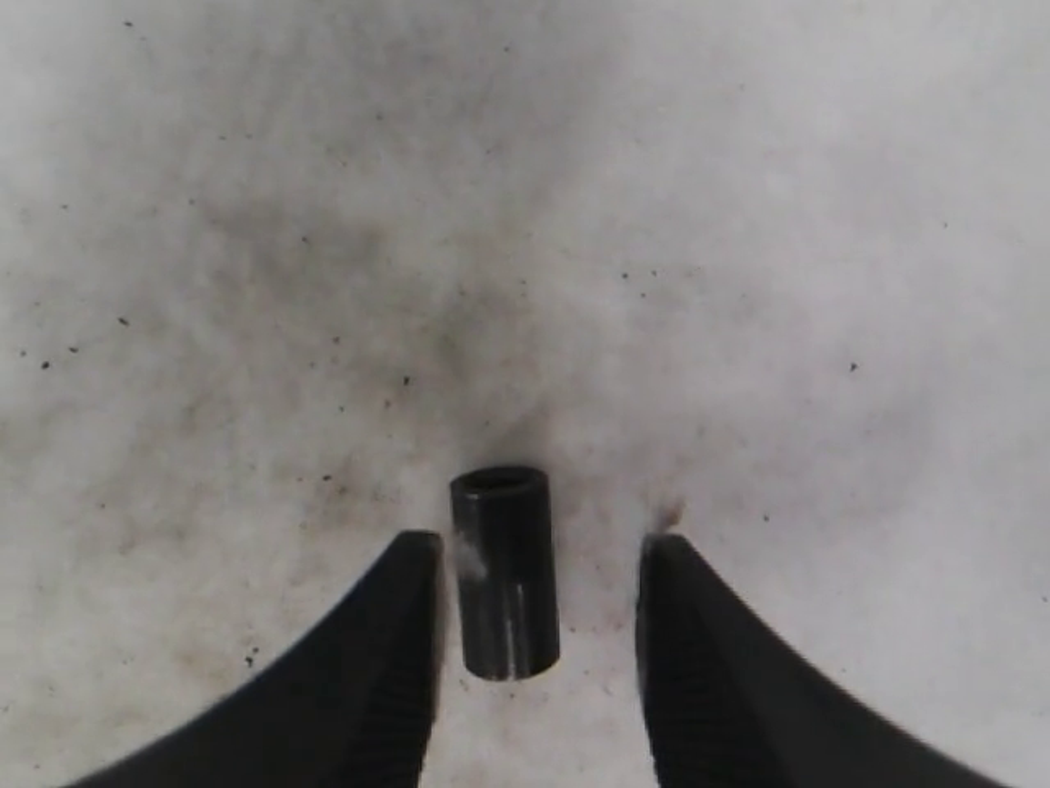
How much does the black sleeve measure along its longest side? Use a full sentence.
The true length of the black sleeve, not its pixel size, is 1.5 in.
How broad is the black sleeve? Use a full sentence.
The breadth of the black sleeve is about 0.7 in.
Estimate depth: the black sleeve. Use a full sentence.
The distance from the camera to the black sleeve comes out to 5.6 in.
